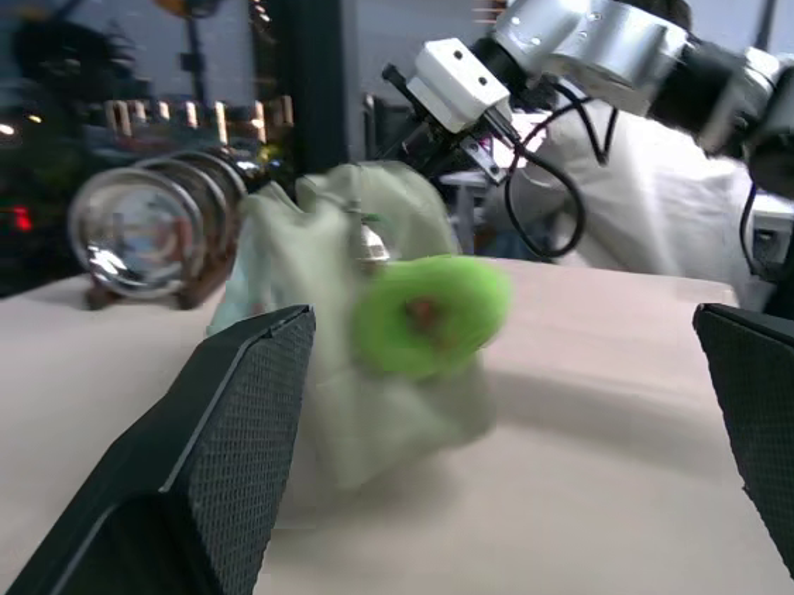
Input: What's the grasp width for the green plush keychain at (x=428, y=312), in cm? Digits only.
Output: 7.6
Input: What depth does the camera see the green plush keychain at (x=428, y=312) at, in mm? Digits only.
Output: 281
